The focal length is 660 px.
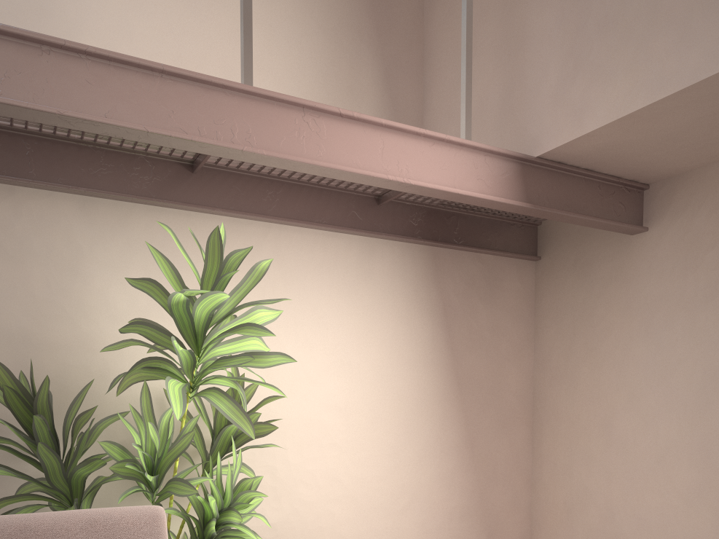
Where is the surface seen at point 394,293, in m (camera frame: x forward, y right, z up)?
(3.29, 0.17, -0.12)

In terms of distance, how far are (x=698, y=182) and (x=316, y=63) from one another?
1787 millimetres

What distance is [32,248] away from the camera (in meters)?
2.59

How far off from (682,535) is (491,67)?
2218 mm

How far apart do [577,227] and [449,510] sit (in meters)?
1.60

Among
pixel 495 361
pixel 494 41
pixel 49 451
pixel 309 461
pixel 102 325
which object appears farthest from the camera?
pixel 495 361

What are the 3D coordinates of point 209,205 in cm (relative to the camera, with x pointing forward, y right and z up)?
(292, -62, 25)

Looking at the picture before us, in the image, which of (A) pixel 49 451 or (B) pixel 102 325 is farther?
(B) pixel 102 325

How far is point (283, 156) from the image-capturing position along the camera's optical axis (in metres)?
2.31

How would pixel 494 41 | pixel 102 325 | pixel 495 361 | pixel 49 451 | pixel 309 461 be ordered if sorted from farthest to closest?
pixel 495 361
pixel 494 41
pixel 309 461
pixel 102 325
pixel 49 451

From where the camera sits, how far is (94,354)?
260 cm

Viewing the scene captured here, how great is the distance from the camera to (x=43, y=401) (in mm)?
2130

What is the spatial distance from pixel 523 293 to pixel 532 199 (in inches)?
37.5

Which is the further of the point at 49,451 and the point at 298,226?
the point at 298,226

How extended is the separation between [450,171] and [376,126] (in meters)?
0.34

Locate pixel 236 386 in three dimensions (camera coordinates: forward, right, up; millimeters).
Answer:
(2350, -441, -409)

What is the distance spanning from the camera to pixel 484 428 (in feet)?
11.2

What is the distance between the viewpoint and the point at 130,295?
2.71m

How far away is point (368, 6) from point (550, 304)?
1.71 meters

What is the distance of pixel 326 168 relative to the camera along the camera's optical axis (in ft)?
7.85

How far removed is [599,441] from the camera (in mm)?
3153

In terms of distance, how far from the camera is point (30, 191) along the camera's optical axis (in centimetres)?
263

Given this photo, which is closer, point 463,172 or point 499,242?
point 463,172
